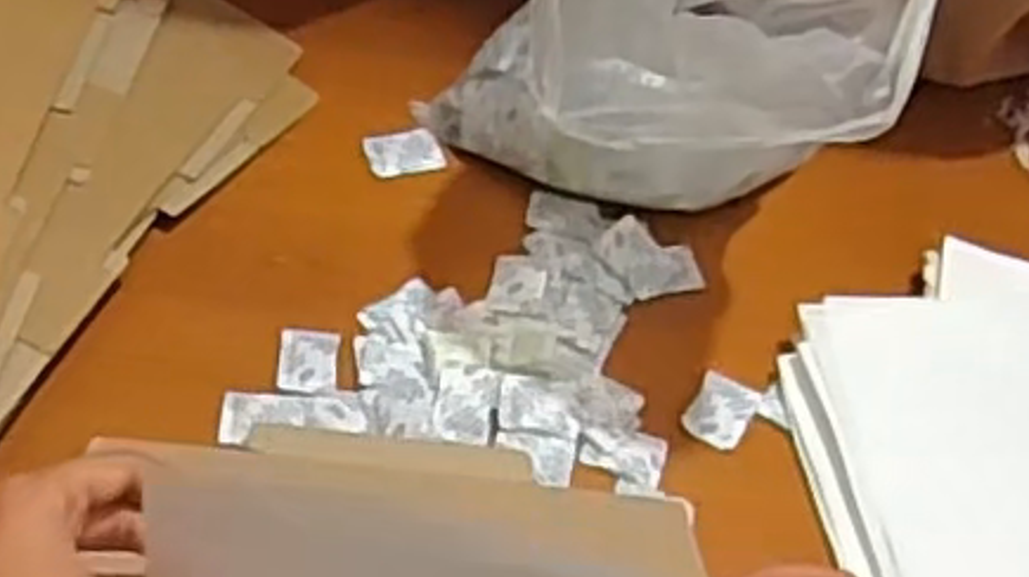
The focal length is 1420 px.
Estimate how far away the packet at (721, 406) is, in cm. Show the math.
Opposite edges: (739, 381), (703, 445)
True span ≈ 3.6 cm
Span in the image = √((739 − 703)² + (445 − 381)²) = 73 px
Depth = focal length × true span / span in the image = 1420 × 3.6 / 73 = 70.0 cm
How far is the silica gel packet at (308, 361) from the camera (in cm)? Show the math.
Opposite edges: (307, 328), (307, 395)
True span ≈ 3.3 cm
Span in the image = 395 − 328 = 67 px
Depth = focal length × true span / span in the image = 1420 × 3.3 / 67 = 69.9 cm
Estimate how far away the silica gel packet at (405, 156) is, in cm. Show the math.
Opposite edges: (365, 160), (443, 147)
True span ≈ 4.4 cm
Span in the image = √((443 − 365)² + (160 − 147)²) = 79 px
Depth = focal length × true span / span in the image = 1420 × 4.4 / 79 = 79.1 cm
